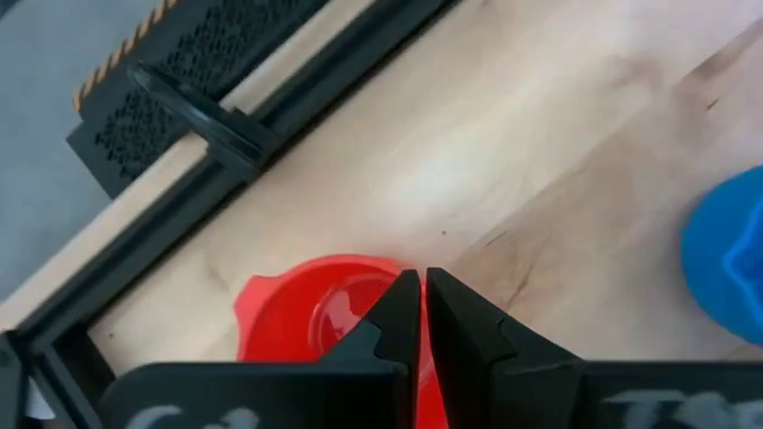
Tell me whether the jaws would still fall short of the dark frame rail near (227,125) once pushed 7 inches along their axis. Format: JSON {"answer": false}
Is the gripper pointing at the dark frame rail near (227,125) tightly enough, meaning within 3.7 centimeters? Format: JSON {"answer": false}
